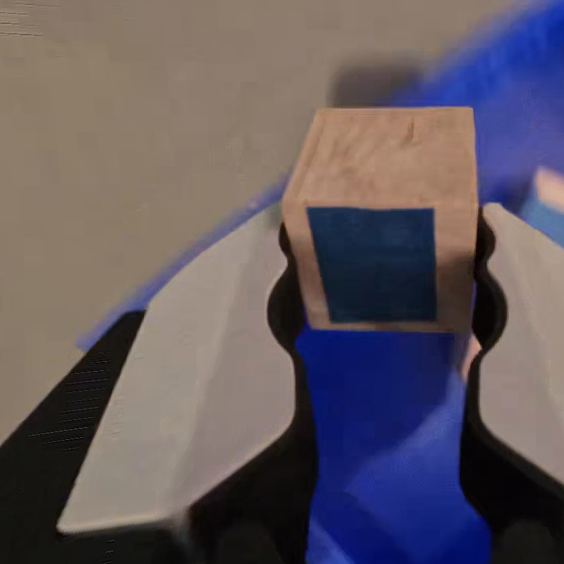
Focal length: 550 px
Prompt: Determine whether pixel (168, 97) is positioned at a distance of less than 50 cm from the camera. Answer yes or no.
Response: yes

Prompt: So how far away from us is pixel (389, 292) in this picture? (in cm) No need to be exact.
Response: 12 cm

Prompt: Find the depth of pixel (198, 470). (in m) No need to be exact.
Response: 0.07 m

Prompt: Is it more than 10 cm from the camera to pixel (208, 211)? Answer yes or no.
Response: yes

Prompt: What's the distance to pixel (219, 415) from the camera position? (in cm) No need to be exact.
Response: 8 cm

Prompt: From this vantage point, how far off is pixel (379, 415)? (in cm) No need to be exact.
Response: 30 cm

